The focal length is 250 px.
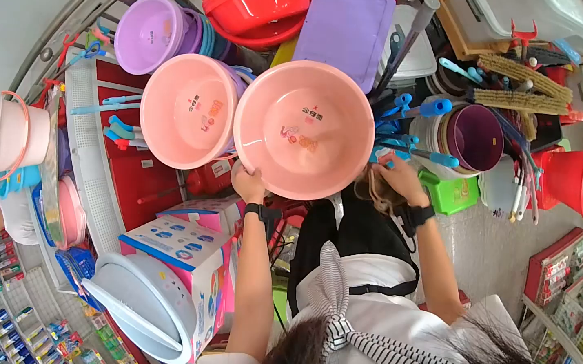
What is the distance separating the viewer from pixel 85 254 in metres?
0.635

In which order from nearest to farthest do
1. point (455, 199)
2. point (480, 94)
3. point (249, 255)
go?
point (249, 255) → point (480, 94) → point (455, 199)

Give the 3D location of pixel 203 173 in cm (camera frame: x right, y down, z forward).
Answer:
(-51.5, -5.5, 141.6)

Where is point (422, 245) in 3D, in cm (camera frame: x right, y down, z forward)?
(24.0, 11.0, 40.0)

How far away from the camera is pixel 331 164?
72.1cm

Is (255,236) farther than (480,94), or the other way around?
(480,94)

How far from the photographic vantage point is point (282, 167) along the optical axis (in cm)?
73.6

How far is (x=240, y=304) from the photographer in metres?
0.341

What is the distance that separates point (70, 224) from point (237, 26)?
93.0 centimetres

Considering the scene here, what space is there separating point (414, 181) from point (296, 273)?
32.0 centimetres

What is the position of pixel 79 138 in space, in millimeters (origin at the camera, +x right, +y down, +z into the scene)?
(-841, -196, 725)

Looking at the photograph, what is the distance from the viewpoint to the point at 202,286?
0.698 m

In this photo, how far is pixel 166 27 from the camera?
763 millimetres

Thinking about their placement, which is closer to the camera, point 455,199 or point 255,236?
point 255,236

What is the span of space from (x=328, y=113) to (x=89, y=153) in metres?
0.930

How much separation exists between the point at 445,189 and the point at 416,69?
559mm

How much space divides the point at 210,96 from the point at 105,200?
60.9 centimetres

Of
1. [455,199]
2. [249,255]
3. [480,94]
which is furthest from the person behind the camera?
[455,199]

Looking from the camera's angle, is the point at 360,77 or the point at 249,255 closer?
the point at 249,255

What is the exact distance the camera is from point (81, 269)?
599 mm

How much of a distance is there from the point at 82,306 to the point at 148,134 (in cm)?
198.6

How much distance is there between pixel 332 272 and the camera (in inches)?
15.65

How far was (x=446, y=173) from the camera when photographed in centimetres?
79.2
